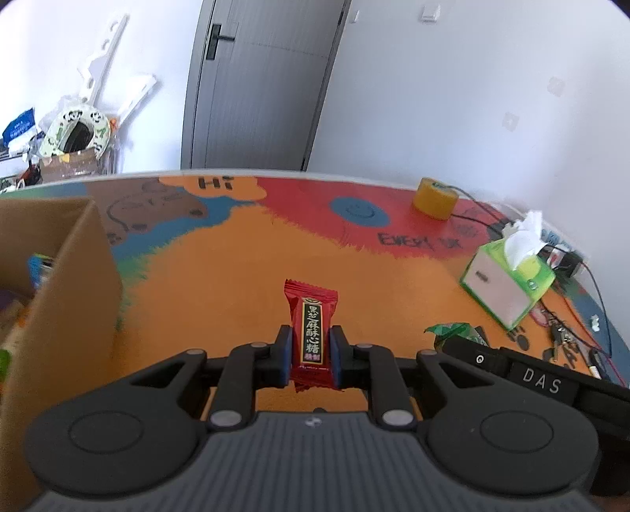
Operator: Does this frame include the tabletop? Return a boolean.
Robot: True
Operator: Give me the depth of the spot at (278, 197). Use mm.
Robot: 410 mm
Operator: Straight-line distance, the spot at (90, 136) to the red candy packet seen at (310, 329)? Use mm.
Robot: 1624 mm
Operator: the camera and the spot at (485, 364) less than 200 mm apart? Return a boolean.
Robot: True
